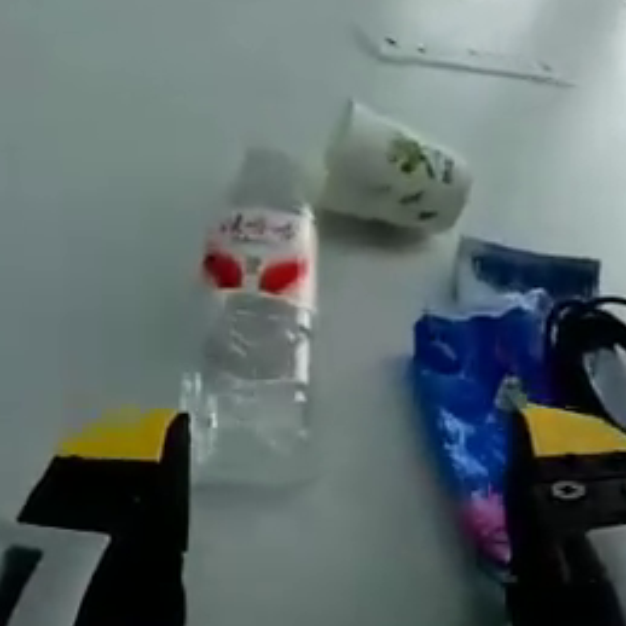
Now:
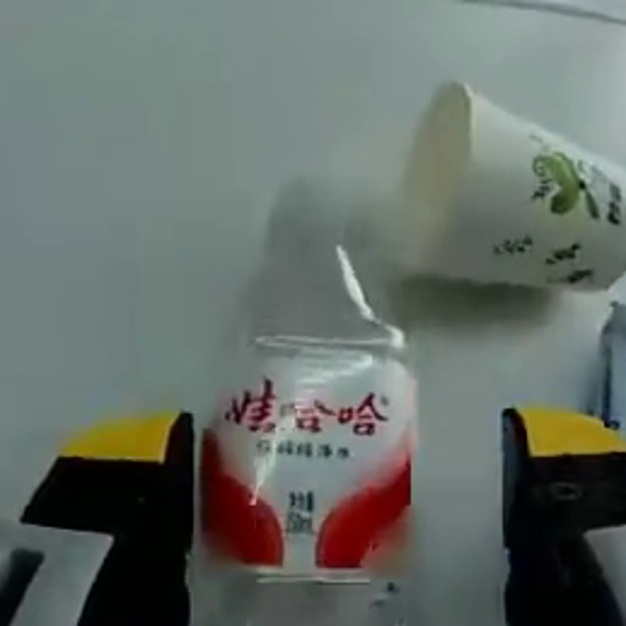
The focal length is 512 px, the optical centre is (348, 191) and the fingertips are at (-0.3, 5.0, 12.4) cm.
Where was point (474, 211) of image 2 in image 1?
[352, 170]
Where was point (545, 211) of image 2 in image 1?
[397, 171]
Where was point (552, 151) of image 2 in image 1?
[406, 138]
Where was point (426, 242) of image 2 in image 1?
[323, 190]
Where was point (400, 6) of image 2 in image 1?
[332, 63]
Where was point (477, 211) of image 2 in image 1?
[353, 170]
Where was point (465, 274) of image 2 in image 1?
[349, 210]
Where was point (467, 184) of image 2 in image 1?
[346, 154]
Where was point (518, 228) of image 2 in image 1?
[381, 181]
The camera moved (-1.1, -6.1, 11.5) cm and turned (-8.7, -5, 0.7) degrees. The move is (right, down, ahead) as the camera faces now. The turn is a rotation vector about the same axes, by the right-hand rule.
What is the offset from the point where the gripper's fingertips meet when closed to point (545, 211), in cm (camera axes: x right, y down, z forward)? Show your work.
Match in image 1: (397, 171)
Lens distortion: small
Corrected for the turn = (397, 171) rotated by (8.7, 5, -0.7) degrees = (443, 90)
Disparity in y = 90 − 211 = -121 px
Pixels from centre = 90 − 191 = -101 px
Depth = (focal length × move down − pixels from centre × move ahead) ÷ disparity = (512 × (-6.1) − (-101) × 11.5) ÷ (-121) = (-3123.2 − (-1161.5)) ÷ (-121) = -1961.7 ÷ (-121) = 16.2 cm
Right of the camera ≈ 6.5 cm
Down from the camera ≈ 0.7 cm
From the fingertips = (right, down, depth) − fingertips = (6.5, 0.7, 16.2) − (-0.3, 5.0, 12.4) = (6.8, -4.3, 3.8) cm
Between the fingers? no
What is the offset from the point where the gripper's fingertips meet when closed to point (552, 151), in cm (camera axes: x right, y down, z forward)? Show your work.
Match in image 1: (406, 138)
Lens distortion: too large to triangulate
Estimated depth ≈ 15.9 cm
Right of the camera ≈ 6.7 cm
Down from the camera ≈ -1.3 cm
From the fingertips = (right, down, depth) − fingertips = (6.7, -1.3, 15.9) − (-0.3, 5.0, 12.4) = (7.0, -6.3, 3.5) cm
Between the fingers? no
